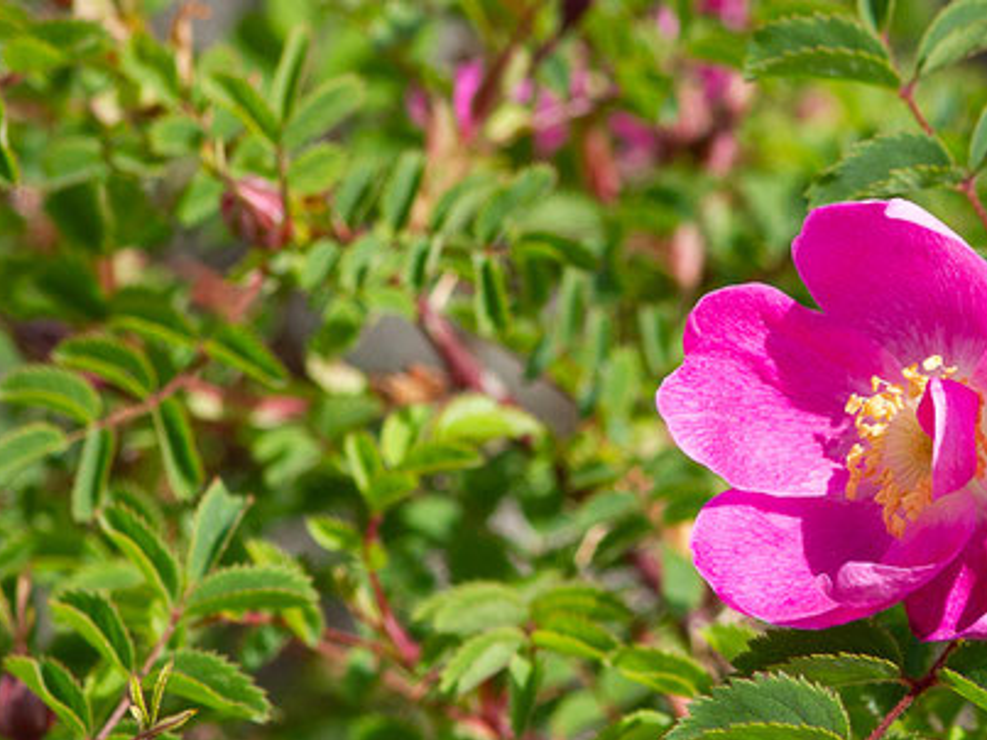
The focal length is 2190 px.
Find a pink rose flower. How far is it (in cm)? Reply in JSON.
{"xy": [875, 432], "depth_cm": 20.9}
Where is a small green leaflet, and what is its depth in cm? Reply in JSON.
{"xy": [758, 721], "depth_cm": 18.8}
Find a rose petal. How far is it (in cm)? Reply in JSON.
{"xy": [819, 557], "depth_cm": 20.7}
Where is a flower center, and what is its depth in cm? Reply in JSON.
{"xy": [914, 442], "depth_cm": 20.9}
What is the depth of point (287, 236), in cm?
25.5
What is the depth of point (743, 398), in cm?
21.1
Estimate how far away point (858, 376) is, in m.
0.214
